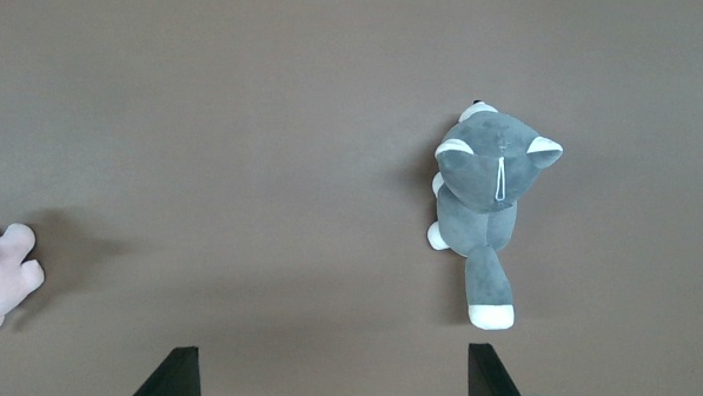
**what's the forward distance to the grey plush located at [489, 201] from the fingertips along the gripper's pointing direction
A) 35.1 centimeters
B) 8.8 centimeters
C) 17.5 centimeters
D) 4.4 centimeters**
A)

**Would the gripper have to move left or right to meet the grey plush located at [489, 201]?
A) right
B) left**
A)

